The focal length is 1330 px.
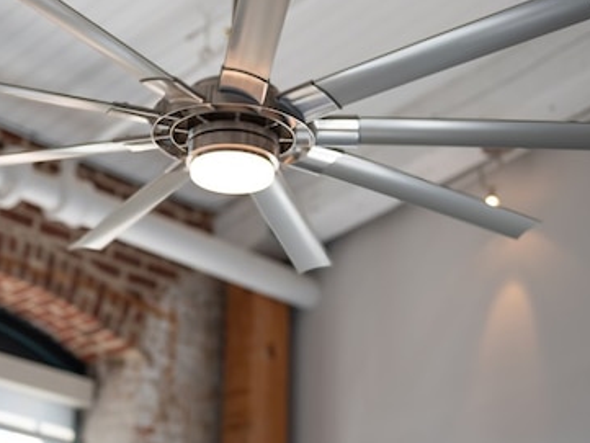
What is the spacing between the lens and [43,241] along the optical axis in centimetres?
495

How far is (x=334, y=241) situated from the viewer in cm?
544

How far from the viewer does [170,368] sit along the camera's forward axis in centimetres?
524

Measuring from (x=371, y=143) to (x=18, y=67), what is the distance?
7.06 feet

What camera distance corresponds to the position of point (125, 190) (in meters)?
5.27

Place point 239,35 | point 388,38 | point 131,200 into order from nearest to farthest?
1. point 239,35
2. point 131,200
3. point 388,38

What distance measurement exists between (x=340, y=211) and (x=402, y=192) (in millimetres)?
2254

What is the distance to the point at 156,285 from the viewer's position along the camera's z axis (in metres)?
5.29

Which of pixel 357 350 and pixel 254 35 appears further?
pixel 357 350

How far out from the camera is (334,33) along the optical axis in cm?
453

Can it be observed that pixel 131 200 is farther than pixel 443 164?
No

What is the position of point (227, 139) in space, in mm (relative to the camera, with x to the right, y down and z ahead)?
(-131, -160, 2592)

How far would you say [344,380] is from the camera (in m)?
5.21

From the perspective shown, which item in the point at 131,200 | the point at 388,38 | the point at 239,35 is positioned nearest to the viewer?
the point at 239,35

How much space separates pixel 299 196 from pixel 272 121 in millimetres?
2649

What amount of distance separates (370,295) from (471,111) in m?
0.90

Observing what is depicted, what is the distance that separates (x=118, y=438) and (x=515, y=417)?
4.93 ft

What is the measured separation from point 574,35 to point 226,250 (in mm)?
1517

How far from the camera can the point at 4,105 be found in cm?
480

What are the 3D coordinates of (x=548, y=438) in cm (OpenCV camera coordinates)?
(83, 71, 444)

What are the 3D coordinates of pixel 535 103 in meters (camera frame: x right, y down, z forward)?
(0.82, -0.40, 4.61)

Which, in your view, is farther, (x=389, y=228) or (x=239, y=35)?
(x=389, y=228)

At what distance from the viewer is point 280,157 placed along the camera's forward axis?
275 centimetres
